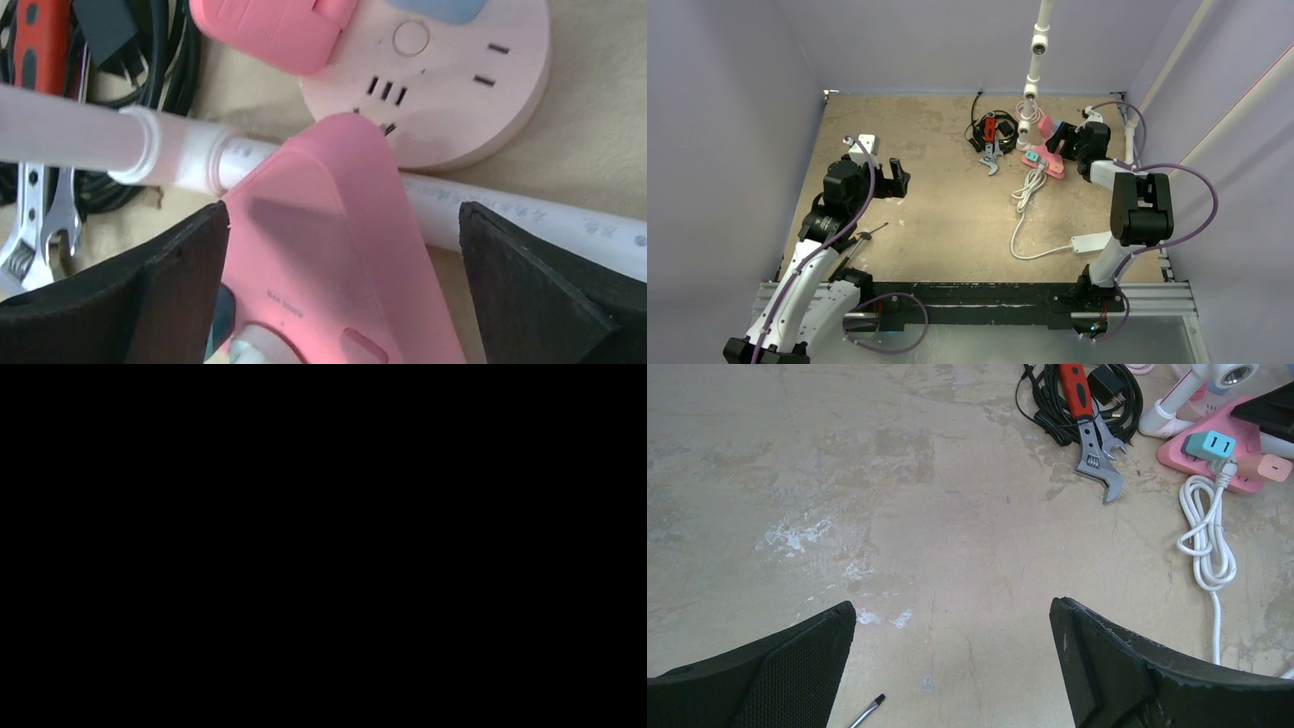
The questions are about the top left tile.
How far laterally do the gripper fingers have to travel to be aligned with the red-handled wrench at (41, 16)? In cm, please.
My estimate is 18 centimetres left.
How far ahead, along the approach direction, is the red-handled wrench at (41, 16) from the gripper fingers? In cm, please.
15 centimetres forward.
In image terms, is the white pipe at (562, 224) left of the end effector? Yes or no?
No
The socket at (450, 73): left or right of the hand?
Right.
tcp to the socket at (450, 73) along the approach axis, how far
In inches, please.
I'd say 2 inches.
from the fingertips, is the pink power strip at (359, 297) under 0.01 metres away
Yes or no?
No
